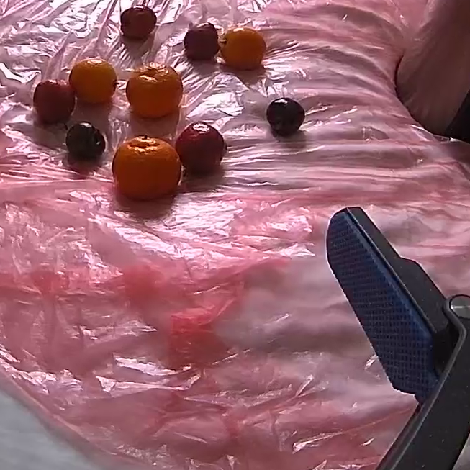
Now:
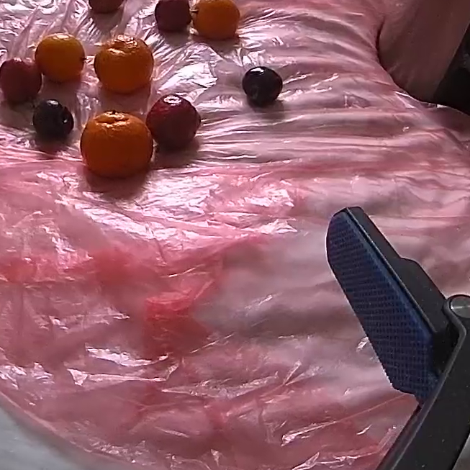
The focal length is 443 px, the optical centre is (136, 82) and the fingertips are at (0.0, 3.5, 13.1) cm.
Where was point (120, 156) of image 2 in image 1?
[150, 179]
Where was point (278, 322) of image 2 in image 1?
[293, 338]
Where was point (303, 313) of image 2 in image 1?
[316, 331]
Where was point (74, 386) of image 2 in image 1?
[102, 392]
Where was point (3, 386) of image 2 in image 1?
[34, 391]
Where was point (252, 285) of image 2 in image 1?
[271, 304]
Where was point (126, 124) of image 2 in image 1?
[157, 149]
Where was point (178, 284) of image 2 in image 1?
[202, 301]
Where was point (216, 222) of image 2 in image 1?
[239, 244]
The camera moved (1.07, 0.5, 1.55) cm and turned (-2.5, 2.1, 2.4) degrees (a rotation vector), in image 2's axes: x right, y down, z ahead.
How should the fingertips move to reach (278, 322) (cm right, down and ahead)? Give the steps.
In image 1: (293, 338)
Lens distortion: too large to triangulate
Depth by eye ≈ 18.2 cm
Right of the camera ≈ 6.8 cm
Down from the camera ≈ 11.5 cm
From the fingertips = (right, down, depth) - fingertips = (6.8, 11.5, 18.2) - (0.0, 3.5, 13.1) = (6.8, 8.0, 5.1) cm
Would the fingertips close on that exact spot? no
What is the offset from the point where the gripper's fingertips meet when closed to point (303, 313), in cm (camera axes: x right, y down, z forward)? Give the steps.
In image 1: (316, 331)
Lens distortion: too large to triangulate
Depth by eye ≈ 18.4 cm
Right of the camera ≈ 8.2 cm
Down from the camera ≈ 11.3 cm
From the fingertips = (right, down, depth) - fingertips = (8.2, 11.3, 18.4) - (0.0, 3.5, 13.1) = (8.2, 7.8, 5.3) cm
Would the fingertips close on that exact spot? no
